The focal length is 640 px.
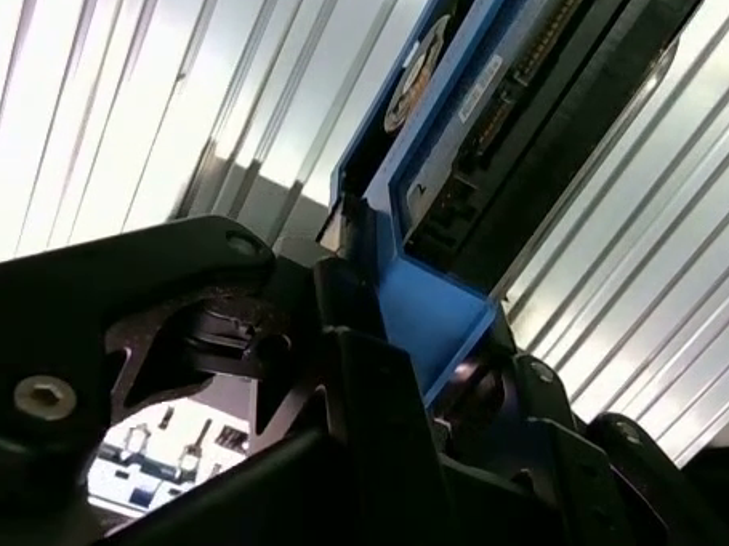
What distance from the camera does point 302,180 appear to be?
54.6 centimetres

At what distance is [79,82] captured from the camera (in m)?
0.508

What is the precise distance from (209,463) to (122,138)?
273 mm

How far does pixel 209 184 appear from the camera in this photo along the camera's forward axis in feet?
1.802

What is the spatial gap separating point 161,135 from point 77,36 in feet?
0.301

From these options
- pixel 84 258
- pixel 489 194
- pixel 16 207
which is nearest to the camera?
pixel 84 258

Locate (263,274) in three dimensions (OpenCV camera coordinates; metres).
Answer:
(-0.017, 0.000, 0.108)

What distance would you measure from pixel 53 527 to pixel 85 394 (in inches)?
0.55

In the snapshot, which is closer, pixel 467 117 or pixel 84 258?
pixel 84 258

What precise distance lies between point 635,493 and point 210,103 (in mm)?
474

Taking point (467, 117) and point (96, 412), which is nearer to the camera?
point (96, 412)

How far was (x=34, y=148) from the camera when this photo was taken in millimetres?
534

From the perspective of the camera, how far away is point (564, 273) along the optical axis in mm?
590

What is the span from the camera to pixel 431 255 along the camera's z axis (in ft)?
0.418

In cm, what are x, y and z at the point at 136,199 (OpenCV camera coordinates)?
(-19.6, -6.3, 55.5)

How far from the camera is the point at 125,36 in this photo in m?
0.492

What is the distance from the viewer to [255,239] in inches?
4.41

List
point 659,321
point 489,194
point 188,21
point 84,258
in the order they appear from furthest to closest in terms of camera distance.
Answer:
point 659,321 > point 188,21 > point 489,194 > point 84,258

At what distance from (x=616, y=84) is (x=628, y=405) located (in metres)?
0.628

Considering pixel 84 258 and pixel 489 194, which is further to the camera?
pixel 489 194

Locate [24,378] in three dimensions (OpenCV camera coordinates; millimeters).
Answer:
(-37, 11, 68)

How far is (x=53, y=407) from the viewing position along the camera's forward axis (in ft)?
0.218

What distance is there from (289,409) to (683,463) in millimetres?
746
